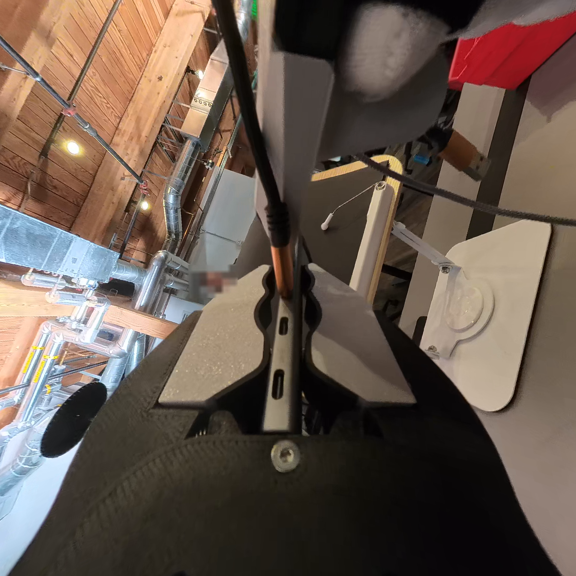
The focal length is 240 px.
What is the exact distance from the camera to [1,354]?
2.42 meters

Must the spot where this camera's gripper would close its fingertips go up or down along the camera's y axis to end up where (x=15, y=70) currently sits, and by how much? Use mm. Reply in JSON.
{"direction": "up", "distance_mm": 1370}

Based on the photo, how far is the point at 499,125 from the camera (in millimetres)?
394

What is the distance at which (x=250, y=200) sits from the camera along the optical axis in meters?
4.79

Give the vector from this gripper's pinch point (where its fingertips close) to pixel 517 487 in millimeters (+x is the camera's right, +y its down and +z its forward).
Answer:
(202, 188, 71)

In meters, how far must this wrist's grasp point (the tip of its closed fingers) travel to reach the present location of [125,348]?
3.27

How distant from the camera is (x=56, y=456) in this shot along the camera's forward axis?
134.0 cm

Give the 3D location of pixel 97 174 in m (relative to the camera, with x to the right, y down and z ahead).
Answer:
(-2.183, -1.302, 2.772)

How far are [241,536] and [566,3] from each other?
16.4 centimetres

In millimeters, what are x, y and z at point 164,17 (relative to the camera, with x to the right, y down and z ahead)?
(-1525, -3342, 2986)

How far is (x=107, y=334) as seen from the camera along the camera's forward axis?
314.6cm

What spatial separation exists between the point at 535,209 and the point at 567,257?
8.2 cm

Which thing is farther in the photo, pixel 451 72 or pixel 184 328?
pixel 451 72

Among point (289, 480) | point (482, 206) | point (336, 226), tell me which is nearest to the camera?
point (289, 480)

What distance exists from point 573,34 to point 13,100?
2.68 metres

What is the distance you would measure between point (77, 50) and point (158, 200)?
1.97 m

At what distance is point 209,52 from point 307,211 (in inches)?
209.92

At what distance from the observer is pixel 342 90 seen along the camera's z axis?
66 mm

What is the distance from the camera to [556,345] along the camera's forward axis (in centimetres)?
21.9

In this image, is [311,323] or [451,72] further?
[451,72]

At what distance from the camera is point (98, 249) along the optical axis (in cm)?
209.2

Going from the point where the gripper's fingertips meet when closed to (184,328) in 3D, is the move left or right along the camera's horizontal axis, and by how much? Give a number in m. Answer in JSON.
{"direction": "left", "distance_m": 0.037}

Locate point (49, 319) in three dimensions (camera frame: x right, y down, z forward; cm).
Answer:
(-237.1, 31.5, 240.7)

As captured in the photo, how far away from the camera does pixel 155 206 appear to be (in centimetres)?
399.1

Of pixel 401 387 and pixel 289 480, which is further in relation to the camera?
pixel 401 387

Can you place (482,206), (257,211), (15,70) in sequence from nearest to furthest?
(257,211) < (482,206) < (15,70)

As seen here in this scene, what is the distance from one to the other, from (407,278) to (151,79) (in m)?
3.72
